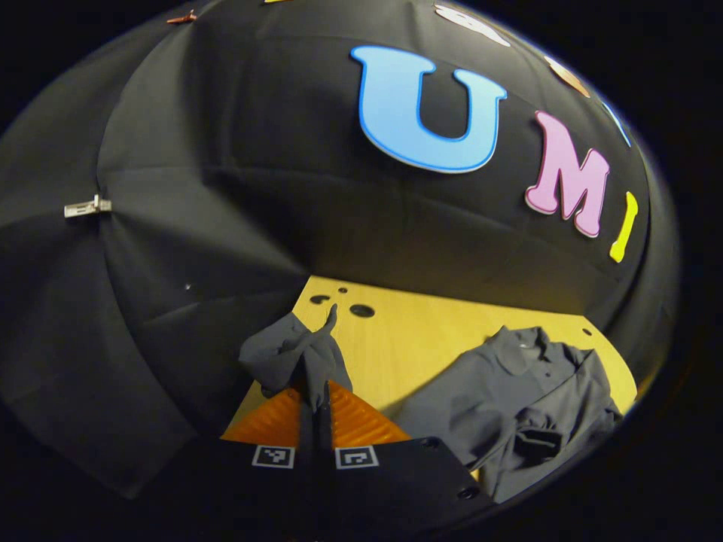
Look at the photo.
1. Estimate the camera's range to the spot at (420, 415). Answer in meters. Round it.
Around 0.25 meters.
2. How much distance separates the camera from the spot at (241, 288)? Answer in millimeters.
Close to 511 millimeters.
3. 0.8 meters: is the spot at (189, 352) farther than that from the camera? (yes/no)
no
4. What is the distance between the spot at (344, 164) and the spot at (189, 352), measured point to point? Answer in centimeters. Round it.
Approximately 59 centimeters.
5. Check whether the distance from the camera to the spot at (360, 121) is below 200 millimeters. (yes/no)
no
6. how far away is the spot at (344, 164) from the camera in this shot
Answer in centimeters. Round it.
I'd say 41 centimeters.
